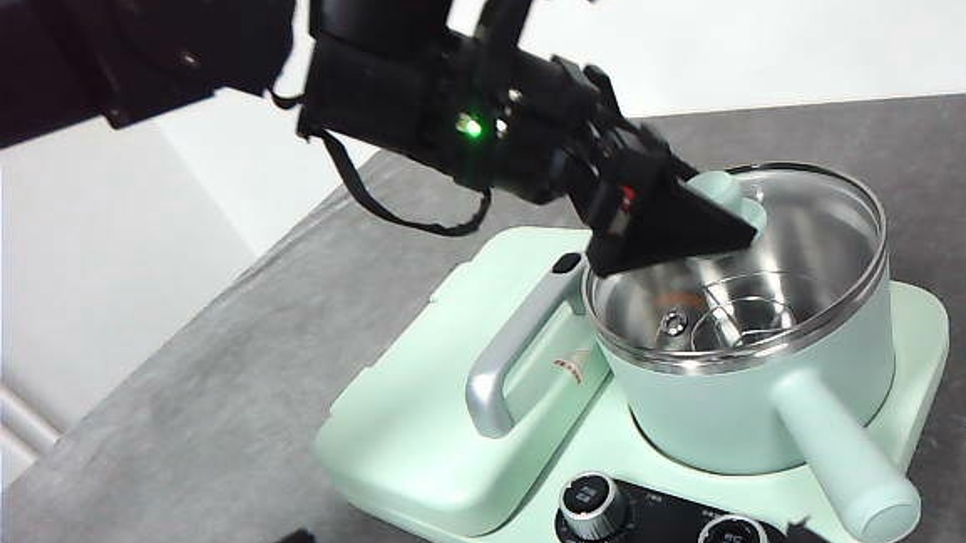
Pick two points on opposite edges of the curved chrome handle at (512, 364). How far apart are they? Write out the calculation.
Physical span ≈ 12.7 cm
Edge pixels: (475, 424), (579, 256)
Span in the image = √((579 − 475)² + (424 − 256)²) = 198 px
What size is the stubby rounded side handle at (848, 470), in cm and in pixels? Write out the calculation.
Physical span ≈ 8.6 cm
Edge pixels: (775, 385), (904, 535)
Span in the image = √((904 − 775)² + (535 − 385)²) = 198 px
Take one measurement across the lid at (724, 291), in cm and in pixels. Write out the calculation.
Physical span ≈ 15.2 cm
Edge pixels: (631, 361), (864, 188)
Span in the image = √((864 − 631)² + (361 − 188)²) = 290 px
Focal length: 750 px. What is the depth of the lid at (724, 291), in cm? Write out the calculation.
Depth = focal length × physical span ÷ span in the image = 750 × 15.2 ÷ 290 = 39.3 cm
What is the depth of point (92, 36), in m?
0.28
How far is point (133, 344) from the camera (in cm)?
159.0
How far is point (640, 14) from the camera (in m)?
0.79
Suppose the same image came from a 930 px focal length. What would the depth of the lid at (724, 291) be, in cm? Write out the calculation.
Depth = focal length × physical span ÷ span in the image = 930 × 15.2 ÷ 290 = 48.7 cm
